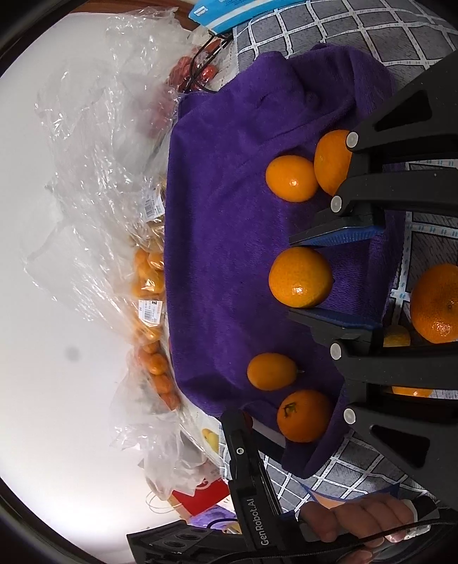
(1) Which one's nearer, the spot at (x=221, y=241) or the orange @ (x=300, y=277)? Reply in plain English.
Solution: The orange @ (x=300, y=277), by the look of it.
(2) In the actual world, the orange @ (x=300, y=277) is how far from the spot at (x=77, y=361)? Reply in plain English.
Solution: Looks like 45.1 centimetres.
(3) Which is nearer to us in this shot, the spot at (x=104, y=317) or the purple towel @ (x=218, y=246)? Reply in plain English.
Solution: The nearer one is the purple towel @ (x=218, y=246).
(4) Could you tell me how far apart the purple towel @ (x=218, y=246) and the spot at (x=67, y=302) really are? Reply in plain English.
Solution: approx 24.8 centimetres
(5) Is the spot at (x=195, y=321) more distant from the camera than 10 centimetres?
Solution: Yes
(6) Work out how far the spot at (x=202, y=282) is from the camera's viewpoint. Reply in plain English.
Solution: Roughly 23.8 centimetres.
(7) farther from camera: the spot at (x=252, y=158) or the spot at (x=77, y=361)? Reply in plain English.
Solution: The spot at (x=77, y=361) is farther.
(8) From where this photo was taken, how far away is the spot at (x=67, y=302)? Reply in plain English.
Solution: Around 24.6 centimetres.
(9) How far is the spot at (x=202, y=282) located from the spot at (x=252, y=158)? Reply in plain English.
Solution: roughly 14.0 centimetres
